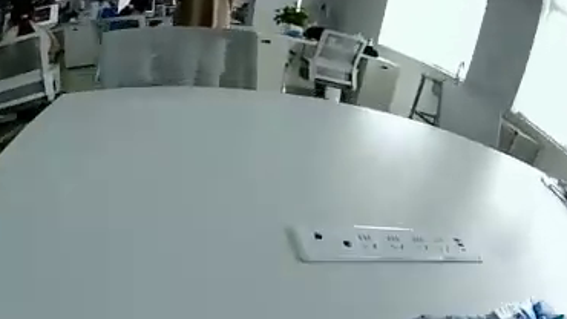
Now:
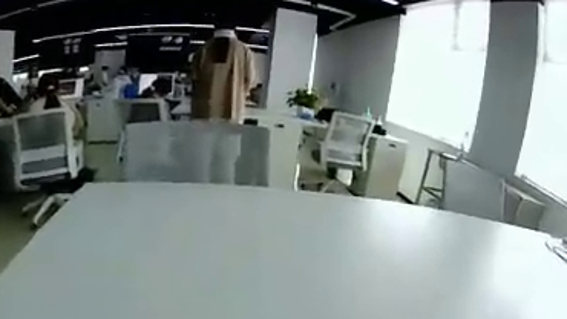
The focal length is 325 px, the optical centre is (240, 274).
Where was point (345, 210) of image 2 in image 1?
[341, 116]
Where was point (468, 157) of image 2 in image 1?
[463, 87]
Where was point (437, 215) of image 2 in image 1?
[435, 132]
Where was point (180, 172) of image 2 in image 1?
[162, 82]
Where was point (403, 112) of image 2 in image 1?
[396, 39]
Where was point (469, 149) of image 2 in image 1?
[465, 80]
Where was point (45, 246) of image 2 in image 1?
[19, 157]
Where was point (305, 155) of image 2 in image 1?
[292, 74]
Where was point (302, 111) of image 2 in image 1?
[290, 28]
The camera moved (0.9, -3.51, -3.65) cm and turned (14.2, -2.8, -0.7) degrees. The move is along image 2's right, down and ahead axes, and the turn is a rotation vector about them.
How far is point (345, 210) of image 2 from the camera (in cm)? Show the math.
Same point in image 1: (341, 116)
Lens distortion: too large to triangulate
Estimated depth ≈ 78.2 cm
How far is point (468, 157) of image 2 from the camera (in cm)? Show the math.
Same point in image 1: (463, 87)
Lens distortion: too large to triangulate
Estimated depth ≈ 238.3 cm
